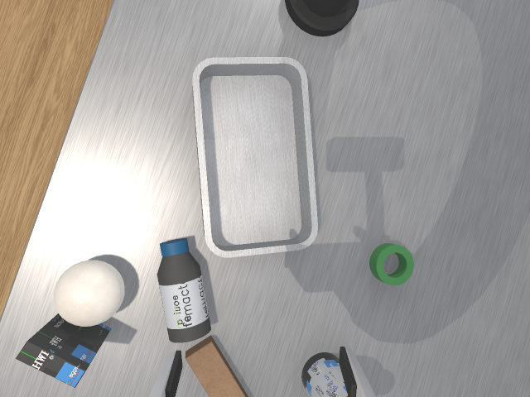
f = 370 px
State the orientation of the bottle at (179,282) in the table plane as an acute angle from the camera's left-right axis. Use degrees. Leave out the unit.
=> 80
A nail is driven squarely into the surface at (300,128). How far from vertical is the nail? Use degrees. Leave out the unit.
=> 90
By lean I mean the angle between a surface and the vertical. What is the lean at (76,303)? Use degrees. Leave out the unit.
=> 83
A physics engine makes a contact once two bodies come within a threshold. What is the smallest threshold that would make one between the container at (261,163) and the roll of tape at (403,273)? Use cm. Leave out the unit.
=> 9.6
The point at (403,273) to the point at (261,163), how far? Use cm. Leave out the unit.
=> 22.7
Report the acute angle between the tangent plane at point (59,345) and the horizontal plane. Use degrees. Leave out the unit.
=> 90
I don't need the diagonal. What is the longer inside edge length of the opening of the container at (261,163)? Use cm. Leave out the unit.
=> 19.9
